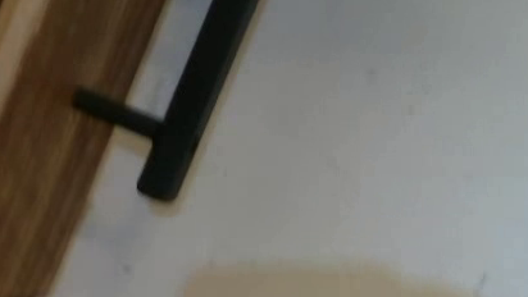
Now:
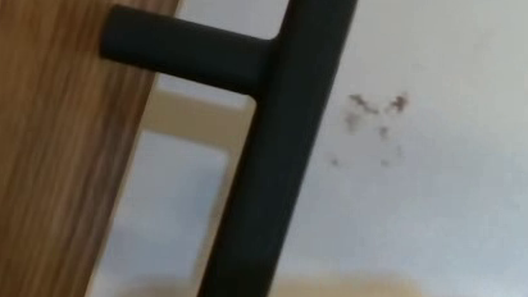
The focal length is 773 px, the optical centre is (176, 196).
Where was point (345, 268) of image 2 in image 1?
[393, 18]
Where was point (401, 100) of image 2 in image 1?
out of view
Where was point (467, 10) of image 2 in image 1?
out of view
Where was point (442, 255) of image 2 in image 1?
[458, 10]
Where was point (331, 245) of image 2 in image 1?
[385, 3]
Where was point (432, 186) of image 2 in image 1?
out of view
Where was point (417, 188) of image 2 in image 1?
out of view
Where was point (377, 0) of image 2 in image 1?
out of view
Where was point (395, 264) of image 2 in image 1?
[426, 16]
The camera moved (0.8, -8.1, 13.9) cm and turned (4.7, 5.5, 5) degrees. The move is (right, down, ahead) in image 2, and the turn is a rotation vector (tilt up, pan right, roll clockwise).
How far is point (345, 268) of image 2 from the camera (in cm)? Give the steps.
In image 1: (393, 18)
Lens distortion: small
Corrected for the turn = (393, 18) rotated by (-4.7, -5.5, -5) degrees = (299, 72)
Parallax in y = 72 - 268 = -196 px
Pixels from centre = 72 - 196 = -124 px
Depth = (focal length × move down - pixels from centre × move ahead) / parallax = (773 × (-8.1) - (-124) × 13.9) / (-196) = (-6261.3 - (-1723.6)) / (-196) = -4537.7 / (-196) = 23.2 cm
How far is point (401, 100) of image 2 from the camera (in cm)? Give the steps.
In image 1: out of view, so can't triangulate
Depth by eye ≈ 23.7 cm
